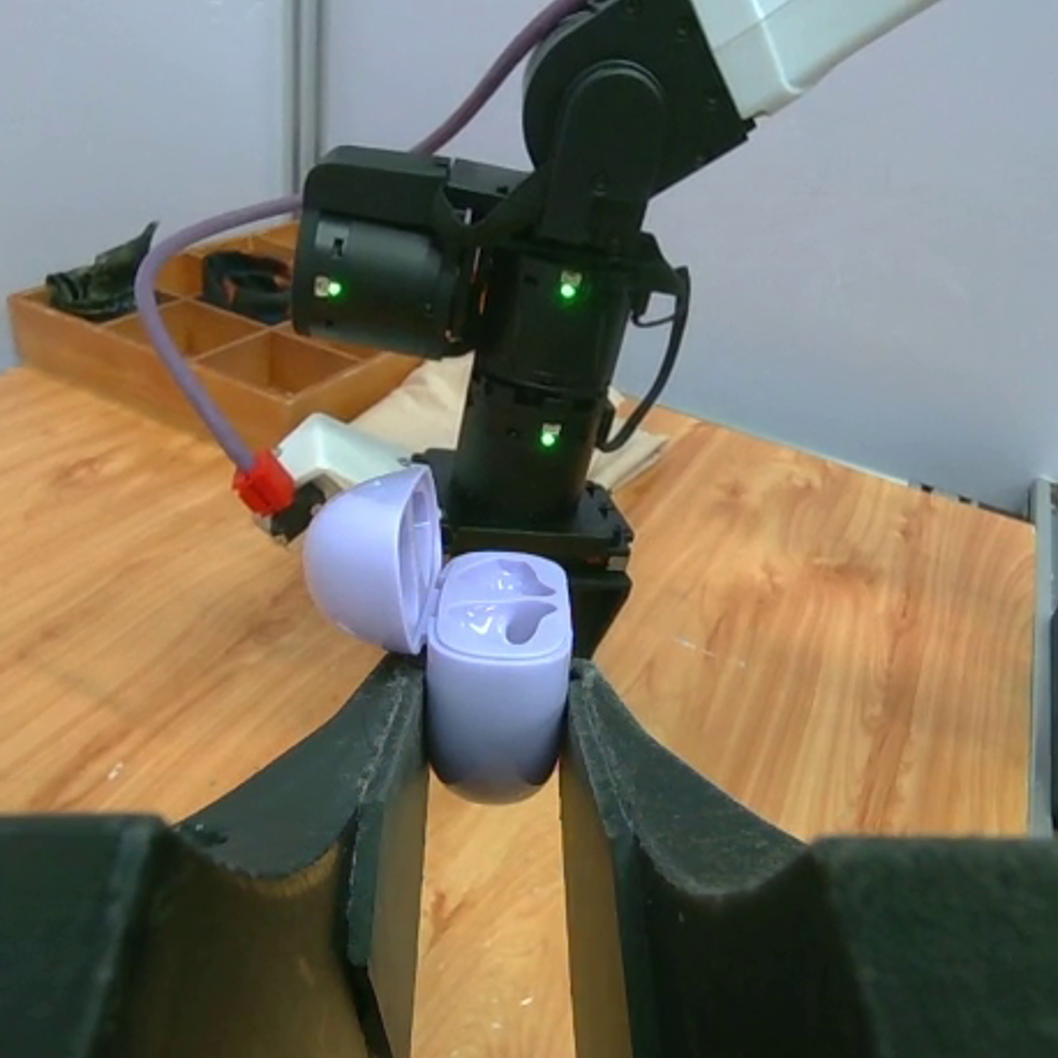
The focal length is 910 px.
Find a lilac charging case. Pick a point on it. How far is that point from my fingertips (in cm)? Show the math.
Where the fingertips would meet: at (494, 672), depth ≈ 14.9 cm
Lilac charging case: at (488, 620), depth ≈ 12.7 cm
Ahead = object depth - fingertip depth = 12.7 - 14.9 = -2.2 cm
Right of the fingertips ≈ -0.1 cm
Down from the fingertips ≈ -1.0 cm
Total distance = sqrt(ahead^2 + right^2 + down^2) = sqrt((-2.2)^2 + (-0.1)^2 + (-1.0)^2) = 2.4 cm
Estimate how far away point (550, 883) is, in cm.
35.4
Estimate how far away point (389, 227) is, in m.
0.31
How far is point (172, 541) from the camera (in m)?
0.51
